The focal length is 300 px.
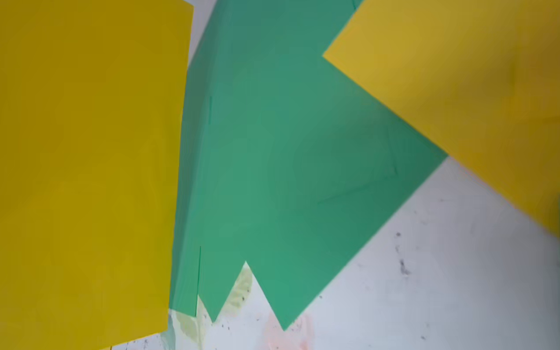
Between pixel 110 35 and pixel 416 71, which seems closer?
pixel 416 71

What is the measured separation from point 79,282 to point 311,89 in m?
0.23

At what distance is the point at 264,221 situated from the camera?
0.744 feet

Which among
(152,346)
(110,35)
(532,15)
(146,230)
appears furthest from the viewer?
(152,346)

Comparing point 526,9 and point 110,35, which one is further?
point 110,35

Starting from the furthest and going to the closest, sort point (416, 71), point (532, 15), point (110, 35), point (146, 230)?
1. point (146, 230)
2. point (110, 35)
3. point (416, 71)
4. point (532, 15)

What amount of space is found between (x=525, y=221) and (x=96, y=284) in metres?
0.27

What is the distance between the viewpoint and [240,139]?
0.873ft

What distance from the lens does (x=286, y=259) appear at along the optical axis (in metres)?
0.20

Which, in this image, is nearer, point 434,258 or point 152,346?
point 434,258

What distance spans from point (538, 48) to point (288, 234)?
143 millimetres

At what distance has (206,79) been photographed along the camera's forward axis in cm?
32.7

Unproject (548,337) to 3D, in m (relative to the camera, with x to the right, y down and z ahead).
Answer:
(0.095, 0.055, 0.122)

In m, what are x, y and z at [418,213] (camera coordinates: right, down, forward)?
(0.066, 0.019, 0.159)

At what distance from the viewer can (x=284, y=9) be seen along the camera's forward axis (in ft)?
0.85

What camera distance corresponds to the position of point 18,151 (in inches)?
7.02

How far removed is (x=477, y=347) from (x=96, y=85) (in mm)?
276

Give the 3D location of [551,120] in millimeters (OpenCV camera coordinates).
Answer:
(102, -18, 138)

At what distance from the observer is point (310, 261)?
0.19m

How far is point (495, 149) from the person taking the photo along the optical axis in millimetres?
146

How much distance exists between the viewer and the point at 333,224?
18.8 cm

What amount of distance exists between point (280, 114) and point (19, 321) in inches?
9.59

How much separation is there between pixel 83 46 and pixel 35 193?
0.11 metres
